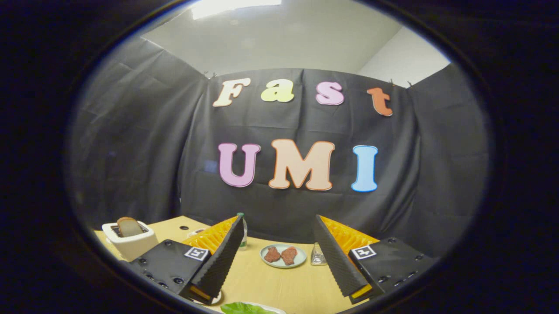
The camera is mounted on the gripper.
Q1. Distance of pixel (x=319, y=189) from camera < 50 cm? Return JSON.
A1. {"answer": false}

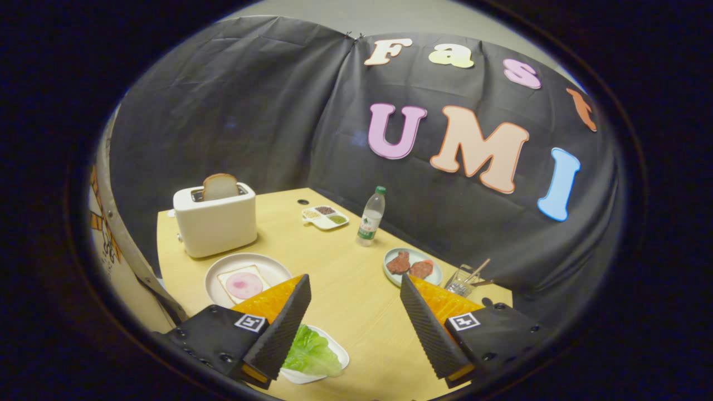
Q2. Distance of the white plate seen at (x=273, y=268) from camera < 83 cm? Return JSON.
A2. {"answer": true}

